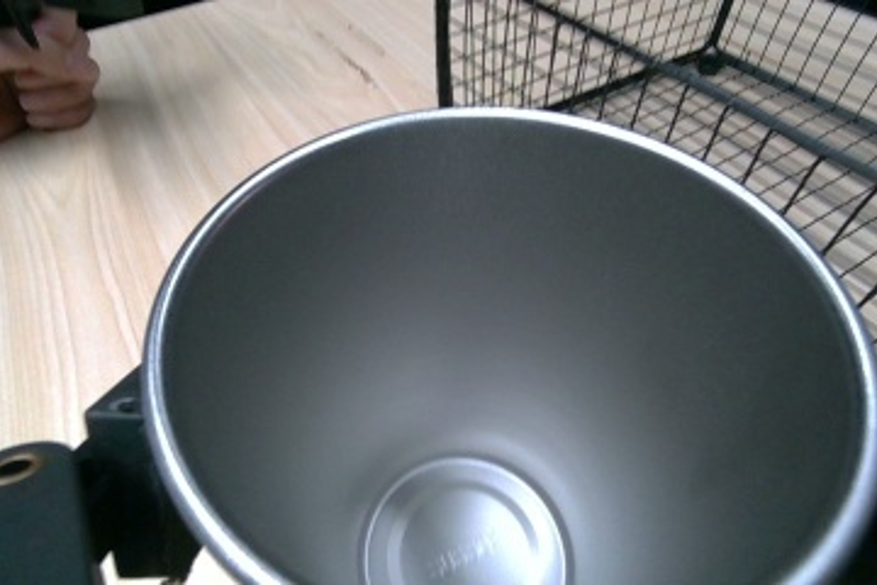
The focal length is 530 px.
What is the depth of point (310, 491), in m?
0.092
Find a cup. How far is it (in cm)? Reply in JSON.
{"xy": [512, 366], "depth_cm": 10.6}
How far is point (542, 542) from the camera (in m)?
0.105
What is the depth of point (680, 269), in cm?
8.0
